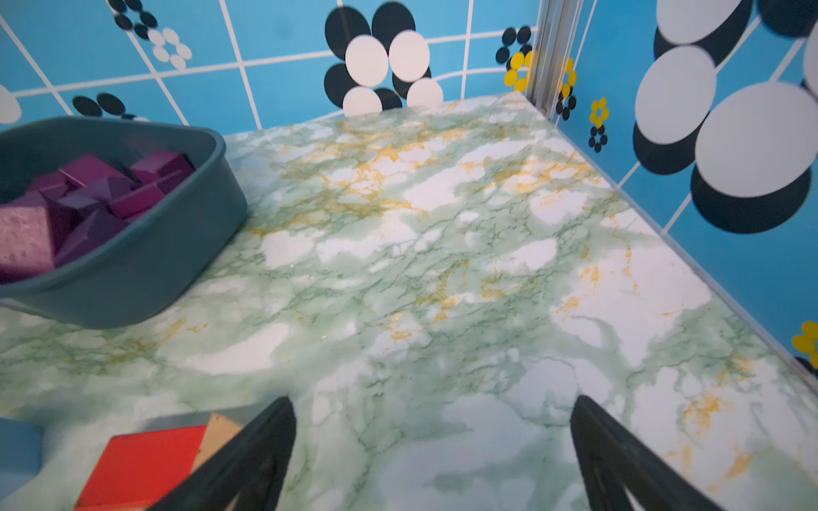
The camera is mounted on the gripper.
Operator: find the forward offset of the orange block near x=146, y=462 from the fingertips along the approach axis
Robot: 1.8 cm
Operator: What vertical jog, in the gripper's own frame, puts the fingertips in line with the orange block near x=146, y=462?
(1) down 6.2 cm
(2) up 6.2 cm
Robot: 1
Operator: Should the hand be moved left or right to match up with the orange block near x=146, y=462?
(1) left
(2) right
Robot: 1
